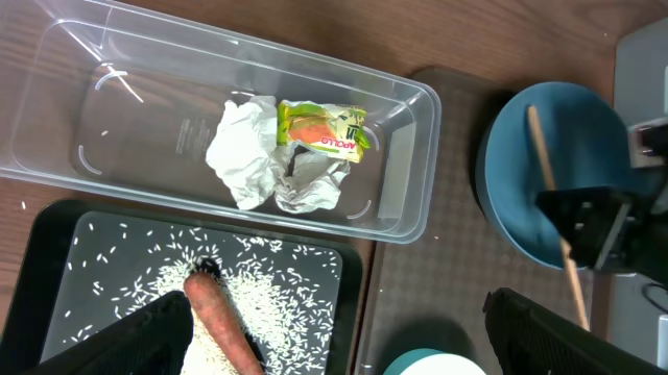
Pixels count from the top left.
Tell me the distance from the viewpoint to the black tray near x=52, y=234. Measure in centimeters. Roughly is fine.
29 centimeters.
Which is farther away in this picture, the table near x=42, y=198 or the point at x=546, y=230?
It's the point at x=546, y=230.
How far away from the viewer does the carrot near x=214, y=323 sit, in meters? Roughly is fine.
The depth is 0.29 meters.
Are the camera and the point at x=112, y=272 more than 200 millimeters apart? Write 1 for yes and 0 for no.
1
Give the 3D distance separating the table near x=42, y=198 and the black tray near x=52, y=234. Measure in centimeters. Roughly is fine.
Roughly 4 centimeters in a straight line.
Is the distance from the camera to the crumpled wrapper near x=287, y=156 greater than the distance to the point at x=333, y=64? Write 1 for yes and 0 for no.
1
